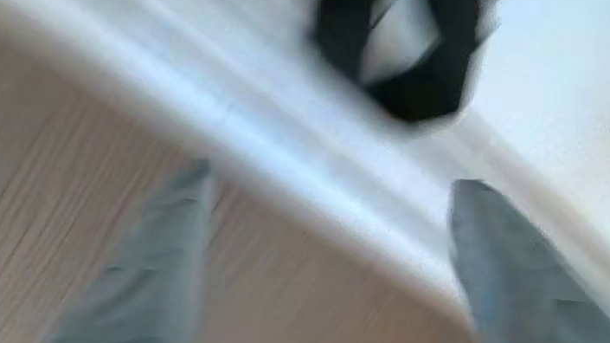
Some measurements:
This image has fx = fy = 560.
Input: Depth reading at point 61,58 in centimetres? Round it. Just the number.
Output: 33
Input: Tell which is farther away: point 330,287 or point 273,52.
Output: point 330,287
Input: 70 cm — is point 86,109 closer than that to the camera?
Output: Yes.
